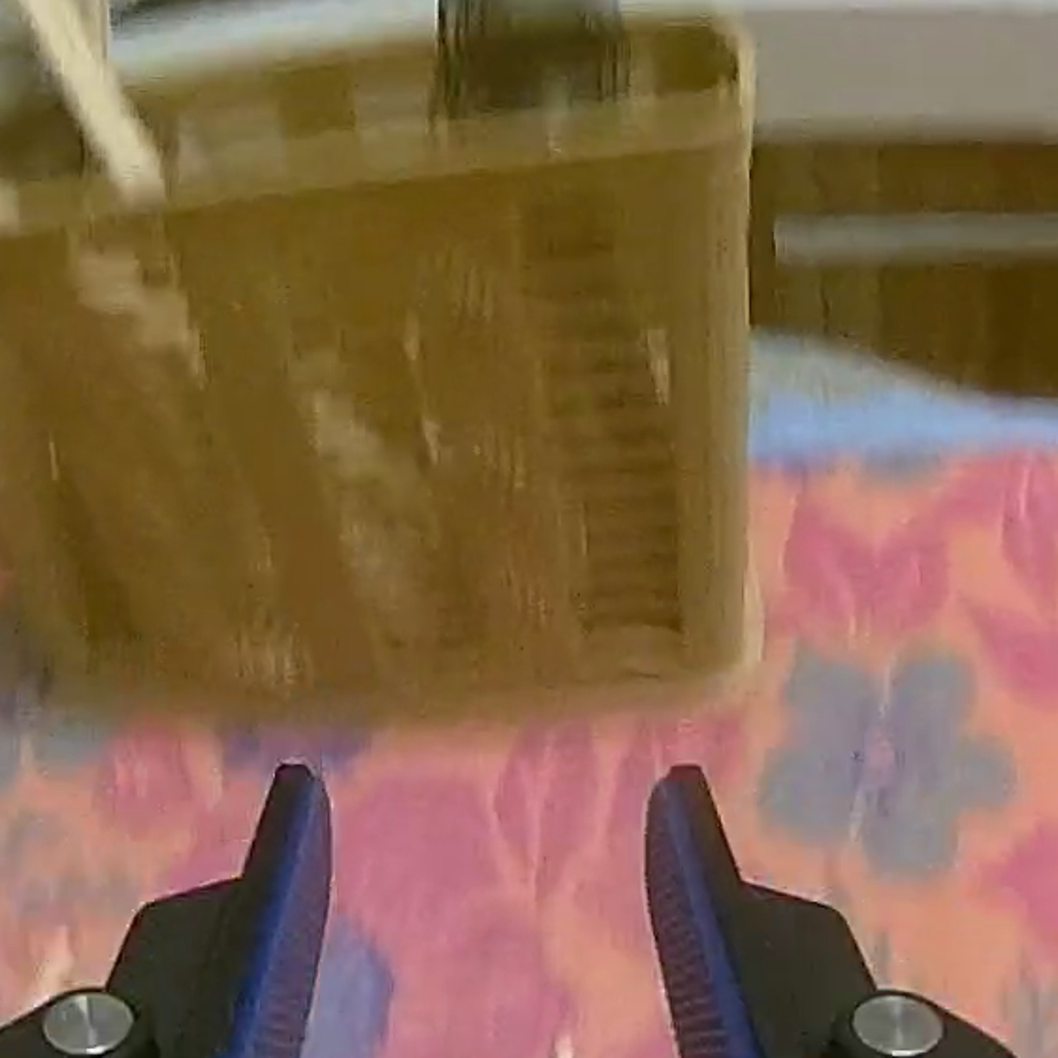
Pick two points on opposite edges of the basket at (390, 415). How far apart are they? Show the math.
Actual span ≈ 15.2 cm
Opposite edges: (286, 60), (337, 709)
Apparent span = sqrt((337 - 286)^2 + (709 - 60)^2) = 651 px
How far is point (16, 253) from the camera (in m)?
0.20
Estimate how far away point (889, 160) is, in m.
0.38
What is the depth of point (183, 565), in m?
0.25
